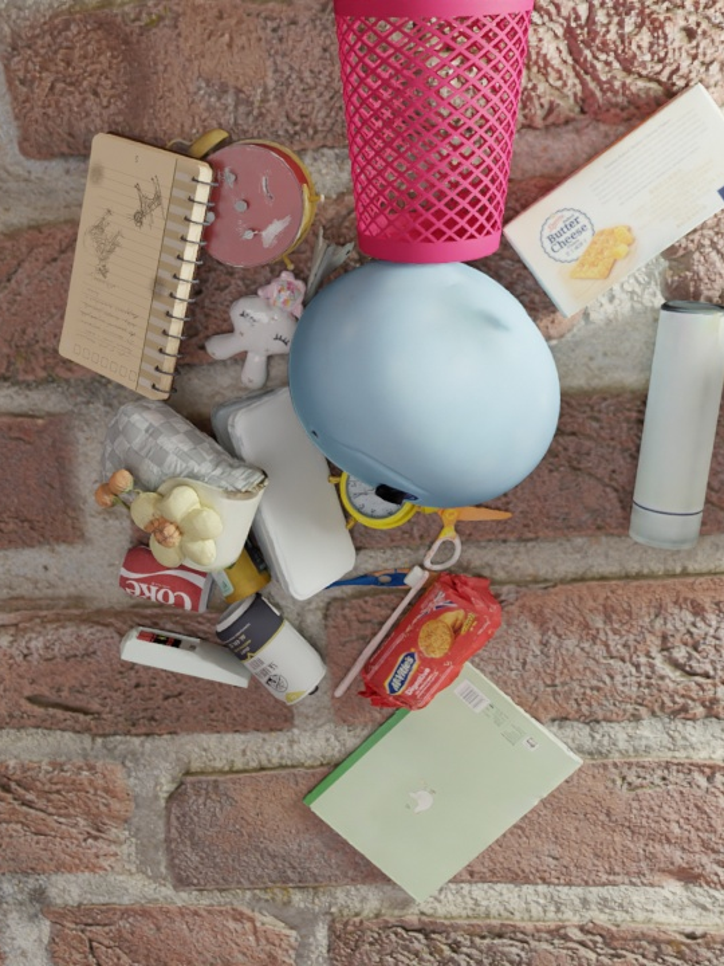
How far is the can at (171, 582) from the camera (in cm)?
129.0
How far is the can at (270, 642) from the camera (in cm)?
129.0
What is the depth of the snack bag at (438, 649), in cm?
125.7
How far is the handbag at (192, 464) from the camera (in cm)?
116.6
